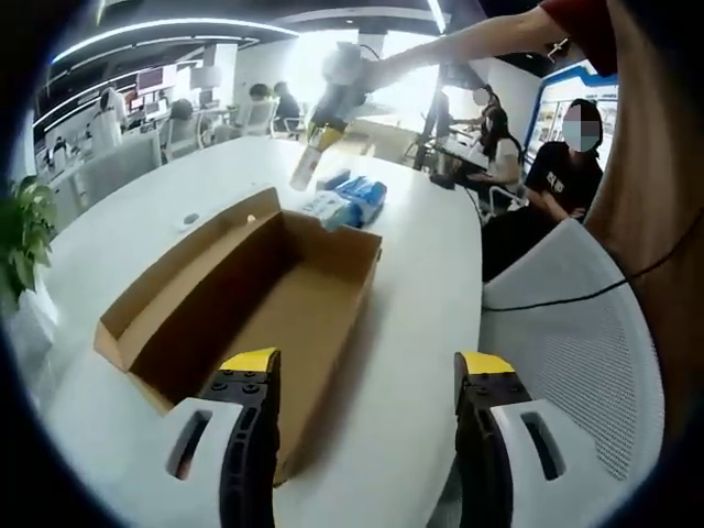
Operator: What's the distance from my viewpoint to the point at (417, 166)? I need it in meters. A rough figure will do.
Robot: 1.09m
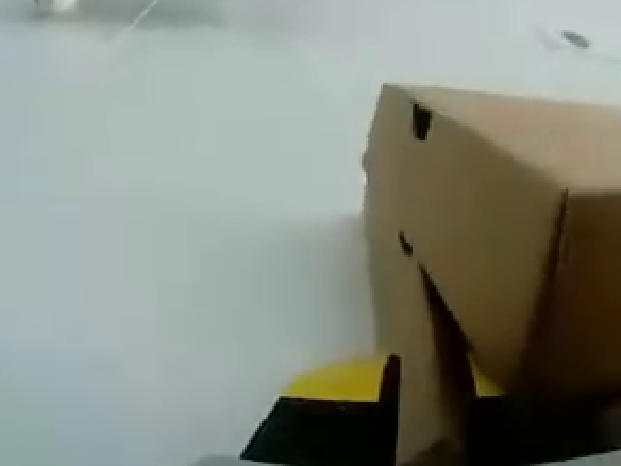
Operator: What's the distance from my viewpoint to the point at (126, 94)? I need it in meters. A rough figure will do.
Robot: 0.32m
